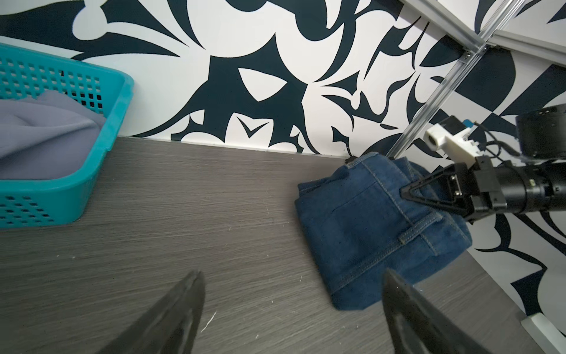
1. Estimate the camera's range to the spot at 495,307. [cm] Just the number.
43.7
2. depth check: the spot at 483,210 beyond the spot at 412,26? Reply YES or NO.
NO
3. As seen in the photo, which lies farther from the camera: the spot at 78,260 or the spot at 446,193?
spot at 446,193
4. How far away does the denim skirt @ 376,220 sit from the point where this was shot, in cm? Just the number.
31.0
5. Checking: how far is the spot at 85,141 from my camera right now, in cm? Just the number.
26.8
